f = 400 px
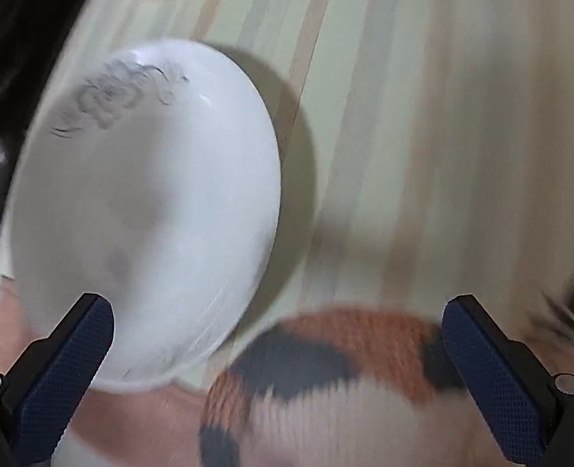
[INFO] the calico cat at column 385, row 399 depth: 18.3 cm
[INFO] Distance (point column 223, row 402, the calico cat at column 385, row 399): 8.8 cm
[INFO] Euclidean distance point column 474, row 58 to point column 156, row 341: 24.7 cm
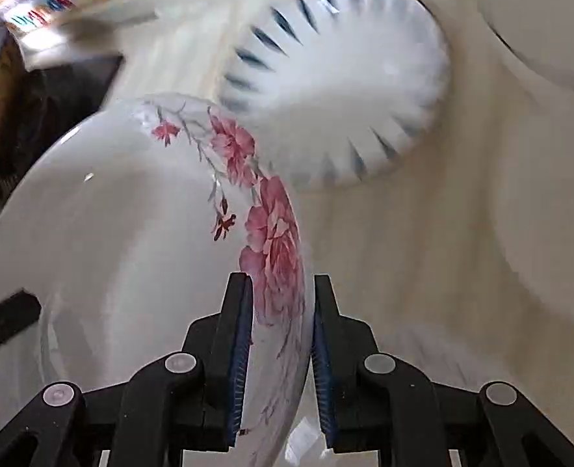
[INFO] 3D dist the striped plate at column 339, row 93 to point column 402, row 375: 25.4 cm
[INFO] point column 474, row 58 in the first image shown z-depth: 19.2 cm
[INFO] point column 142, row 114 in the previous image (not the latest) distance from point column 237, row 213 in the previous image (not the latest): 10.7 cm
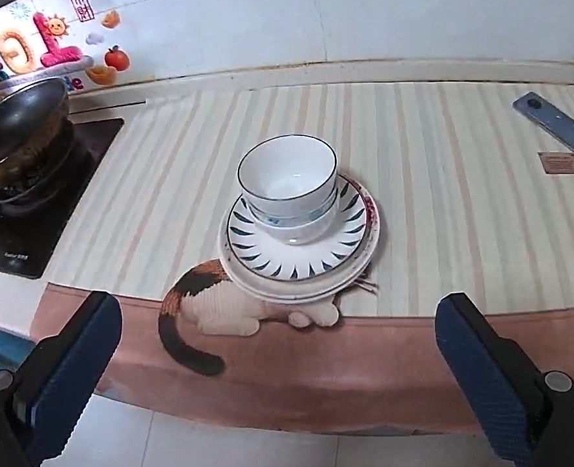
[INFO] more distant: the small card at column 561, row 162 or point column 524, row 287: the small card at column 561, row 162
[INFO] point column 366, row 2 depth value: 61.2 cm
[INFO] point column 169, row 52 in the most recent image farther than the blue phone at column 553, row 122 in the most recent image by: 14.9 cm
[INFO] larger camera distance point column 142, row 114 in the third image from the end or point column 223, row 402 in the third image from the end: point column 142, row 114 in the third image from the end
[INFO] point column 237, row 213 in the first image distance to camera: 22.4 cm
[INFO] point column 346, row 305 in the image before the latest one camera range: 25.4 cm
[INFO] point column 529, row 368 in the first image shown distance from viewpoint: 7.6 cm
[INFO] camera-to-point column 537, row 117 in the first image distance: 17.7 cm
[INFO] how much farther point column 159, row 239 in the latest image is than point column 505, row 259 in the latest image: 11.7 cm
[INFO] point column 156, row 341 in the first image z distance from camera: 22.9 cm
